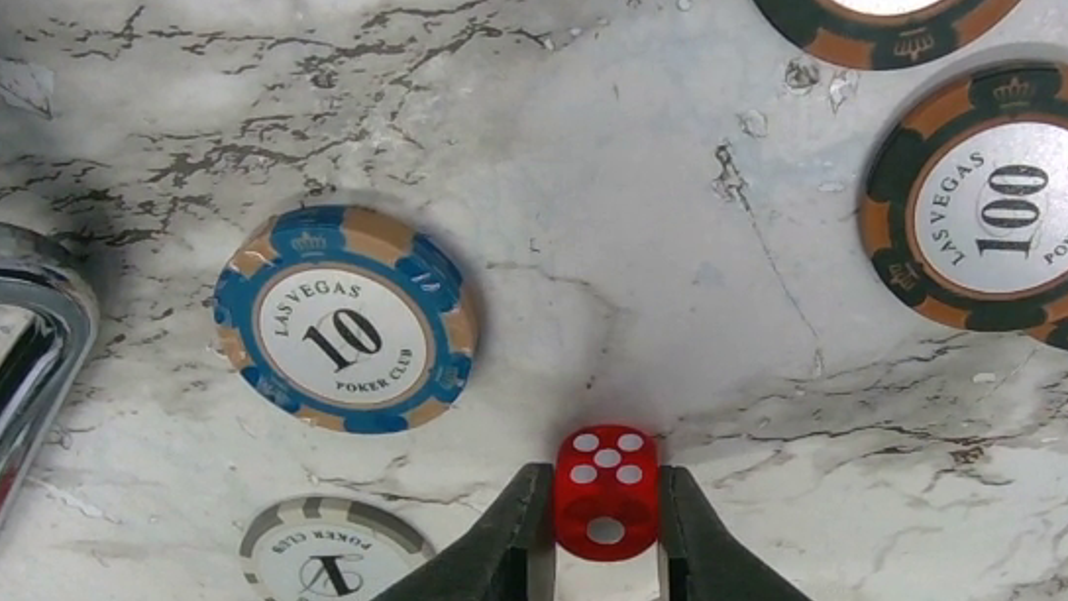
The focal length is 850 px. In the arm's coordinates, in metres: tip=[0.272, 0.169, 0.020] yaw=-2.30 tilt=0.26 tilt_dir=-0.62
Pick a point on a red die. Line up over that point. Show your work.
Red die: at (605, 491)
Going straight down, the gripper lands at: (613, 481)
Gap right in the image ≈ -0.001 m
Gap up in the image ≈ 0.003 m
Image right, in the arm's axes = (cos(yaw), sin(yaw)) = (cos(-2.30), sin(-2.30)) = (-0.666, -0.746)
Image up, in the arm's axes = (-sin(yaw), cos(yaw)) = (0.746, -0.666)
Move = gap right × image right + gap up × image up = -0.001 × (-0.666, -0.746) + 0.003 × (0.746, -0.666) = (0.003, -0.001) m
Goal = tip + move = (0.272, 0.169) + (0.003, -0.001) = (0.275, 0.168) m
Length of the move = √(0.003² + (-0.001)²) = 0.003 m
Lined up to begin with (within 0.02 m)? 0.003 < 0.02, so yes
